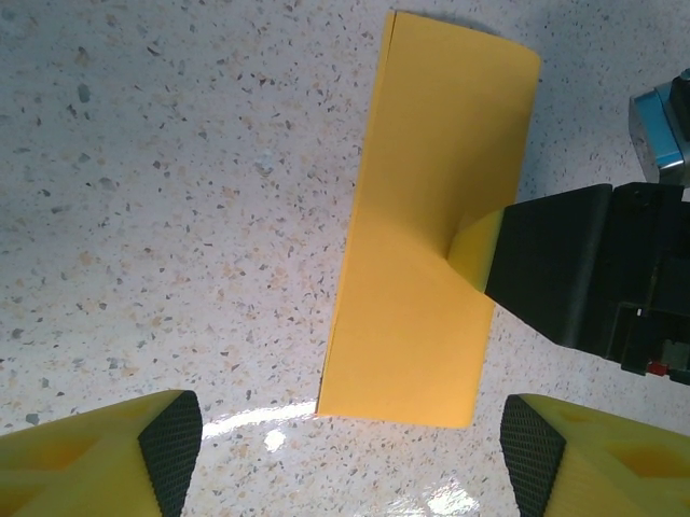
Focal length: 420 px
Prompt: How far off is the spot at pixel (78, 83) from whoever took this picture? A rough figure will do.
Response: 0.13 m.

Prompt: How far off is the spot at pixel (606, 393) from whoever took this picture? A rough figure will do.
Response: 0.36 m.

Prompt: How far off is the spot at pixel (95, 332) from whoever took this picture? A rough figure will do.
Response: 0.14 m.

